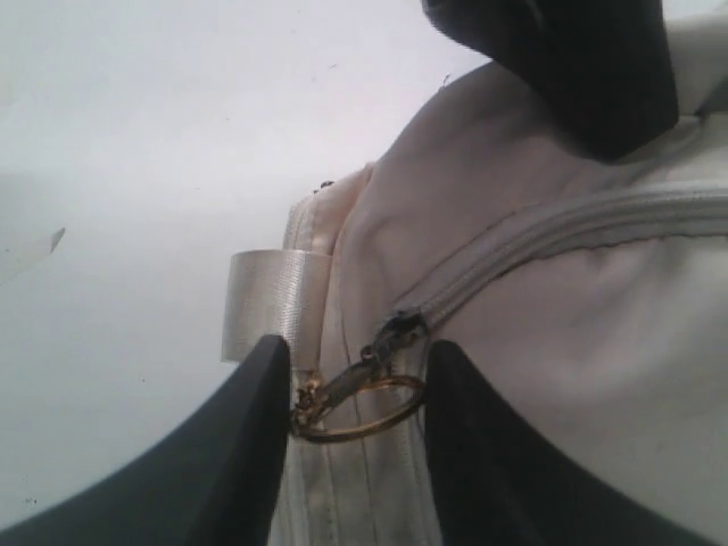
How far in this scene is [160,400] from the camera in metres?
0.31

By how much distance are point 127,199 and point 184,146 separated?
0.155ft

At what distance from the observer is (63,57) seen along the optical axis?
37.2 centimetres

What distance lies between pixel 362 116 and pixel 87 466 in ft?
0.83

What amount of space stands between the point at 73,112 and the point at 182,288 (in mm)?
140

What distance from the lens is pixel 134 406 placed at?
0.31m

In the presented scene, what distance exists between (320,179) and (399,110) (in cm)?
6.6

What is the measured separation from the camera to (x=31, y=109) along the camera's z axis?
1.192ft

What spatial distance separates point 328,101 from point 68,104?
16.8 cm

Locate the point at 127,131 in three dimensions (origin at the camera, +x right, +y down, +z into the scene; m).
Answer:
(-0.147, -0.074, 0.355)

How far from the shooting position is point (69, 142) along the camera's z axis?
1.167 feet

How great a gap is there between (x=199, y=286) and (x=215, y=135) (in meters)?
0.10

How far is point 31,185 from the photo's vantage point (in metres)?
0.35

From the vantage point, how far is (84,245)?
0.34 meters

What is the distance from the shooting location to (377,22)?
36.2cm

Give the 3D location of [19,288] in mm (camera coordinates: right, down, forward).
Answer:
(-201, 23, 333)

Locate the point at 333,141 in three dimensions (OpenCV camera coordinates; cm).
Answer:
(-1.7, -6.6, 34.3)

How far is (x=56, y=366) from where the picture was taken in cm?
32.1
